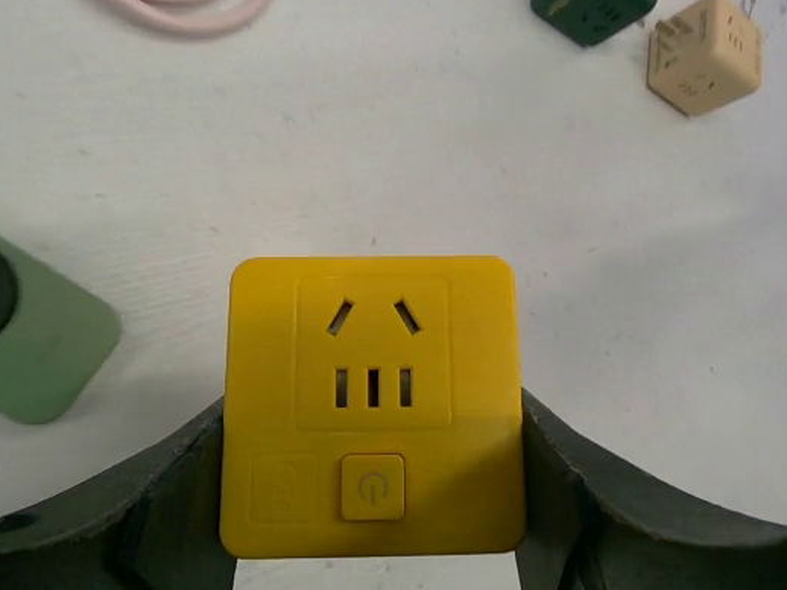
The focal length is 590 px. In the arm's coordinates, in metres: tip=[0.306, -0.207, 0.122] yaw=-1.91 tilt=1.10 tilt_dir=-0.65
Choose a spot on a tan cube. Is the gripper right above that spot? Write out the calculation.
Tan cube: pixel (704, 50)
Spot straight below the gripper: (382, 393)
Error right in the picture ≈ 0.288 m
Error up in the picture ≈ 0.232 m
Picture right, in the arm's axes = (cos(yaw), sin(yaw)) = (cos(-1.91), sin(-1.91)) = (-0.333, -0.943)
Picture up, in the arm's axes = (-sin(yaw), cos(yaw)) = (0.943, -0.333)
Move = error right · picture right + error up · picture up = 0.288 · (-0.333, -0.943) + 0.232 · (0.943, -0.333) = (0.123, -0.349) m
Target = tip + move = (0.306, -0.207) + (0.123, -0.349) = (0.429, -0.556) m
Distance to move = √(0.123² + (-0.349)²) = 0.370 m
Lined up (within 0.02 m)? 0.370 ≥ 0.02, so no
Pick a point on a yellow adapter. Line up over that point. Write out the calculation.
Yellow adapter: pixel (372, 400)
Spot straight below the gripper: (382, 393)
Error right in the picture ≈ -0.016 m
Error up in the picture ≈ -0.002 m
Picture right, in the arm's axes = (cos(yaw), sin(yaw)) = (cos(-1.91), sin(-1.91)) = (-0.333, -0.943)
Picture up, in the arm's axes = (-sin(yaw), cos(yaw)) = (0.943, -0.333)
Move = error right · picture right + error up · picture up = -0.016 · (-0.333, -0.943) + (-0.002) · (0.943, -0.333) = (0.003, 0.016) m
Target = tip + move = (0.306, -0.207) + (0.003, 0.016) = (0.309, -0.191) m
Distance to move = √(0.003² + 0.016²) = 0.016 m
Lined up before moving (within 0.02 m)? 0.016 < 0.02, so yes
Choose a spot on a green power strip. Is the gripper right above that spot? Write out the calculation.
Green power strip: pixel (15, 336)
Spot straight below the gripper: (382, 393)
Error right in the picture ≈ -0.082 m
Error up in the picture ≈ 0.017 m
Picture right, in the arm's axes = (cos(yaw), sin(yaw)) = (cos(-1.91), sin(-1.91)) = (-0.333, -0.943)
Picture up, in the arm's axes = (-sin(yaw), cos(yaw)) = (0.943, -0.333)
Move = error right · picture right + error up · picture up = -0.082 · (-0.333, -0.943) + 0.017 · (0.943, -0.333) = (0.043, 0.072) m
Target = tip + move = (0.306, -0.207) + (0.043, 0.072) = (0.349, -0.135) m
Distance to move = √(0.043² + 0.072²) = 0.084 m
Lined up (within 0.02 m)? 0.084 ≥ 0.02, so no
